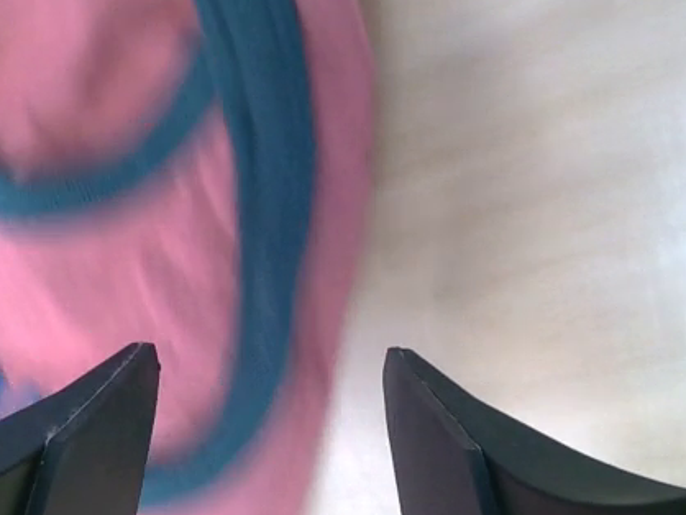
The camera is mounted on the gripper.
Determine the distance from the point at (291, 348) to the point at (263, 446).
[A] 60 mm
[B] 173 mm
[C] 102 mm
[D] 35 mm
D
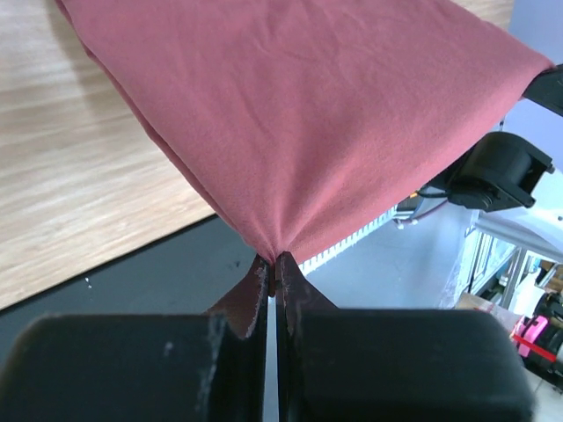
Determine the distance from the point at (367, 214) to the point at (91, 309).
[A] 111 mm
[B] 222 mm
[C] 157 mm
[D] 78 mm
B
